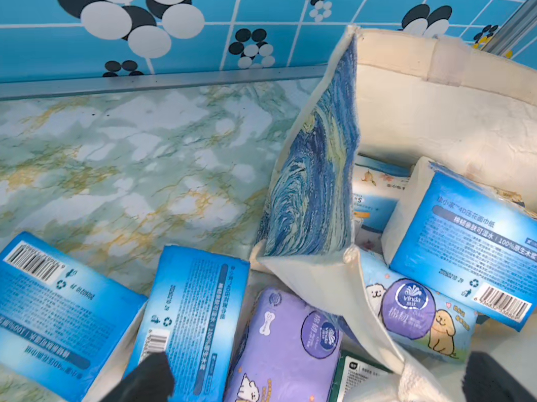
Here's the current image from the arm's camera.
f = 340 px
Which direction would be a mistaken instruction for sliding from the lilac pack seen at (277, 376) over to the bag handle seen at (387, 397) in this image, right or left?
Left

With only the camera's flash lighting them and equally reflective surfaces, which should I tell someone will look dimmer, the lilac pack seen at (277, 376) or the bag handle seen at (387, 397)?
The lilac pack

In image pixel coordinates, with x growing rightward, does the bag handle seen at (387, 397) have a smaller x value than the lilac pack seen at (277, 376)?
No

